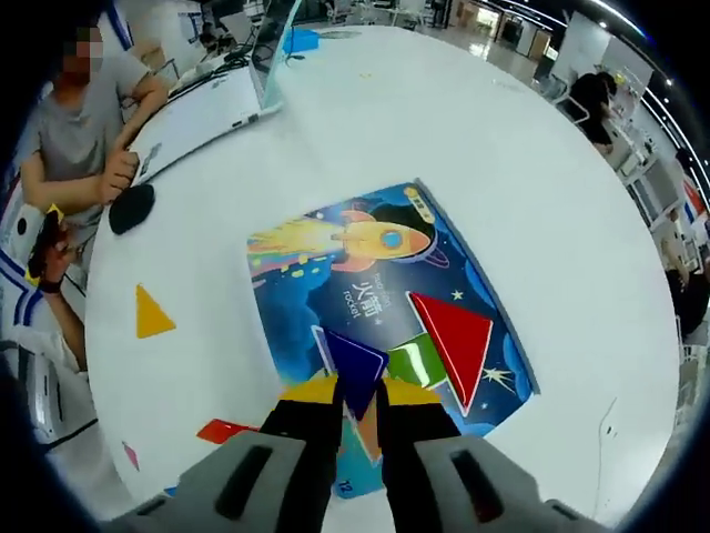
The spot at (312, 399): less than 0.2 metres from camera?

Yes.

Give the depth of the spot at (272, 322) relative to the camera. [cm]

About 13.6 centimetres.

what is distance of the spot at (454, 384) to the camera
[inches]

About 4.7 inches.

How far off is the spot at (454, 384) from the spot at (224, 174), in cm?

About 29.0 centimetres.

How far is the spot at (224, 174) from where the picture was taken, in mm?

About 219 millimetres.

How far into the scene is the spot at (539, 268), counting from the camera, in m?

About 0.180 metres.

